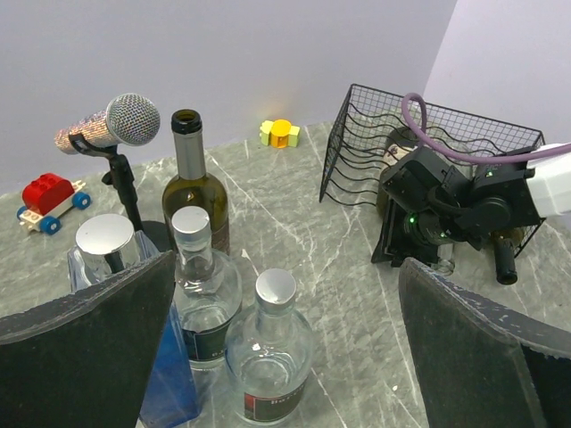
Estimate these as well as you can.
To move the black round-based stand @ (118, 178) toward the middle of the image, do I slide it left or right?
right
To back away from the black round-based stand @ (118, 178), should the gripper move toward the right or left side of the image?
right
